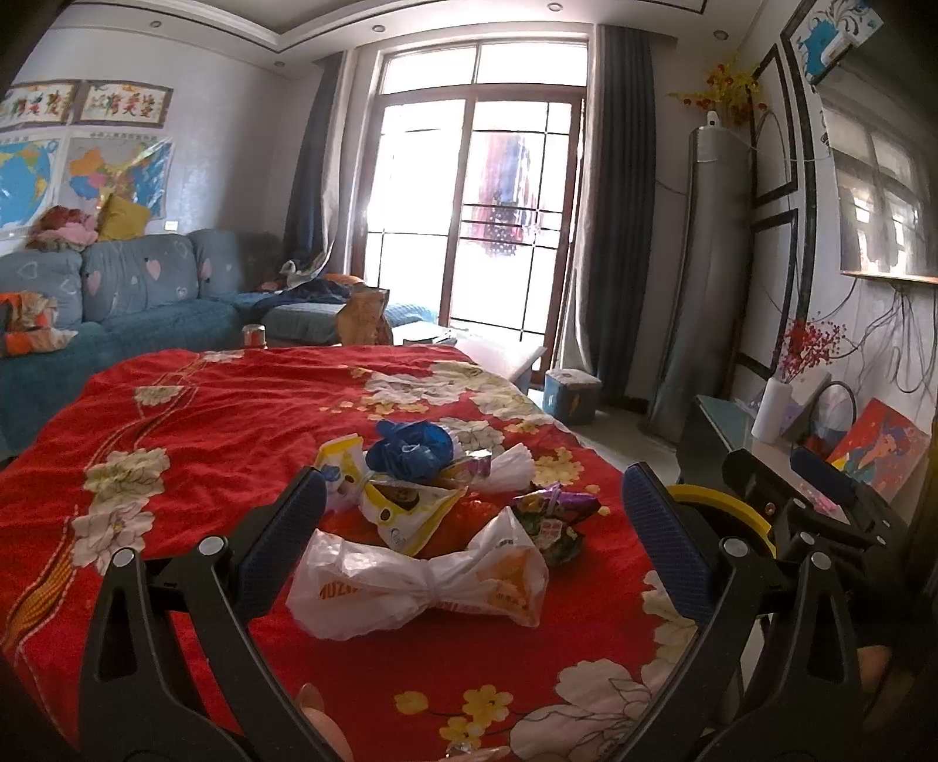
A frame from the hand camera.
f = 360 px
Say how far the white plastic bag located at 420,578 is from the white paper wrapper located at 507,466. In meters, please. Round it.
It's about 0.14 metres.
I need to know which is nearer the camera, the white paper wrapper located at 507,466 or the yellow snack packet located at 405,510.
The yellow snack packet, by the look of it.
teleop here, will the crumpled blue bag located at 414,449 fit between the pads at 0.03 metres open? Write 1 for yes and 0 for no.
0
Between the yellow snack packet located at 405,510 and the crumpled blue bag located at 414,449, what's the distance? In meters, please. Round it.
Around 0.05 metres, point to point.
Nearer to camera: the red floral cloth located at 194,422, or the crumpled blue bag located at 414,449?
The crumpled blue bag is the nearer one.
Depth-wise, which is further back, the dark purple wrapper located at 554,519 or the white plastic bag located at 420,578?
That would be the dark purple wrapper.
